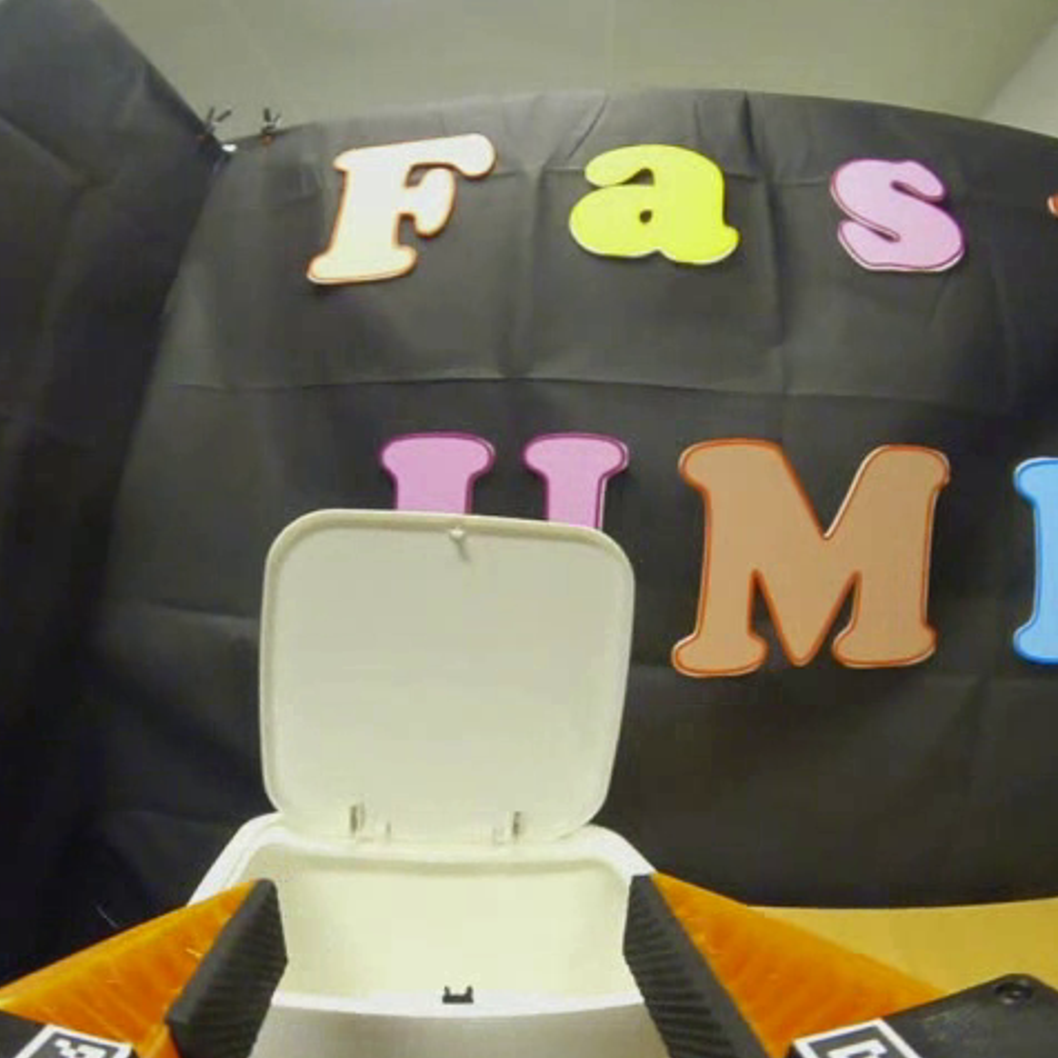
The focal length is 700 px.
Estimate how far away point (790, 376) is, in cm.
76.2
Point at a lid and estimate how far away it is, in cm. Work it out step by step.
Pixel: (447, 619)
Edge pixels: (261, 672), (626, 682)
Span in pixels = √((626 − 261)² + (682 − 672)²) = 365 px
Actual span ≈ 18.5 cm
Depth = focal length × actual span ÷ span in pixels = 700 × 18.5 ÷ 365 = 35.5 cm
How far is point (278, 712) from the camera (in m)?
0.336
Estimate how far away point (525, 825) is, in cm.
35.1
